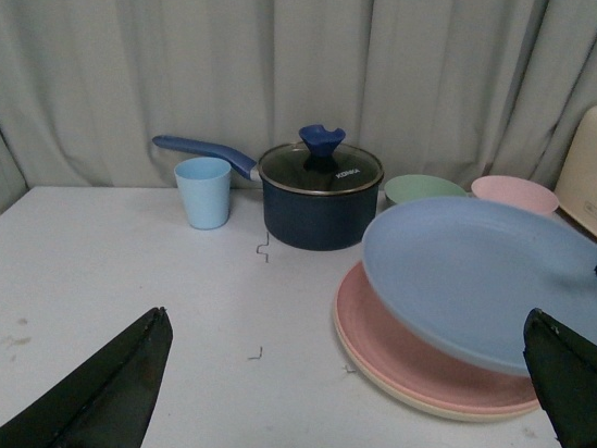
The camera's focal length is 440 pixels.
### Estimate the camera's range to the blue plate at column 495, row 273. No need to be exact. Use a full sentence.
Seen from the camera, the blue plate at column 495, row 273 lies at a depth of 0.41 m.

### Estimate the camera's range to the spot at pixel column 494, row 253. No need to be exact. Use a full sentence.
Seen from the camera, the spot at pixel column 494, row 253 lies at a depth of 0.43 m.

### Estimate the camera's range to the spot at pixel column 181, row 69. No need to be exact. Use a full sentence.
Seen from the camera, the spot at pixel column 181, row 69 lies at a depth of 0.58 m.

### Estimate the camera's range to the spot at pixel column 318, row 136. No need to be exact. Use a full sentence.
Seen from the camera, the spot at pixel column 318, row 136 lies at a depth of 0.56 m.

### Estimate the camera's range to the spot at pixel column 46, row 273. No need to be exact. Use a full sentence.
Seen from the camera, the spot at pixel column 46, row 273 lies at a depth of 0.53 m.

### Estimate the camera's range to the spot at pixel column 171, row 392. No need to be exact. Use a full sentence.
Seen from the camera, the spot at pixel column 171, row 392 lies at a depth of 0.38 m.

